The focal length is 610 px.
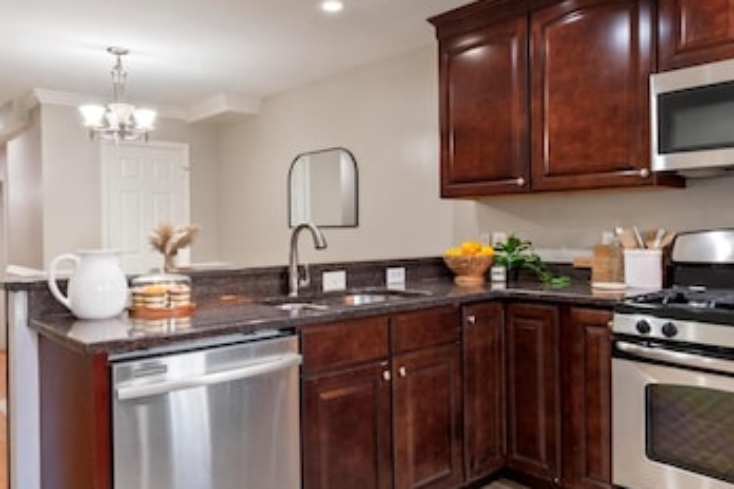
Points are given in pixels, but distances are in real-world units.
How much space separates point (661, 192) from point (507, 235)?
913mm

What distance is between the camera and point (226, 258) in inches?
254

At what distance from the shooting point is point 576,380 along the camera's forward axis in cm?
259

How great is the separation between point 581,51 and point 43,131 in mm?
4512

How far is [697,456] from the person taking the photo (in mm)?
2176

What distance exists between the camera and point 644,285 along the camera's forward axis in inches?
109

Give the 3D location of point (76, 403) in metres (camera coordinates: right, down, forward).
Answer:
(-0.86, 0.47, 1.84)

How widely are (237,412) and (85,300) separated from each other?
2.10 feet

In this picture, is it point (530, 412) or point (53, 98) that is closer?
point (530, 412)

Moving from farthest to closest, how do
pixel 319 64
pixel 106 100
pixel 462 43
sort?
1. pixel 106 100
2. pixel 319 64
3. pixel 462 43

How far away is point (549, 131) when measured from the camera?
2963 millimetres

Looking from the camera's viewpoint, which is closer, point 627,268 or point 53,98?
point 627,268

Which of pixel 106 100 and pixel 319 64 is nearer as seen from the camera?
pixel 319 64

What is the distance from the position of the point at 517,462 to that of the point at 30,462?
201 centimetres

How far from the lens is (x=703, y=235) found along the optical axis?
2.68 metres

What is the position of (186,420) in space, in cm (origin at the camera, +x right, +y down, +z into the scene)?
(-54, 52, 186)

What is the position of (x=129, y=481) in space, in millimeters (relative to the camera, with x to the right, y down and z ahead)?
(-669, 666, 1764)

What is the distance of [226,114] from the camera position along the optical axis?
5.81 m

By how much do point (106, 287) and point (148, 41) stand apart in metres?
2.39

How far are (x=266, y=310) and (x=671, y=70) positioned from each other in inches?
76.0

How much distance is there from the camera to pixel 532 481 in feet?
9.40

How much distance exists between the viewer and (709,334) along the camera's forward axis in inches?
82.5

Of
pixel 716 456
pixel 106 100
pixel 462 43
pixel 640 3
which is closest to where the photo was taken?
pixel 716 456
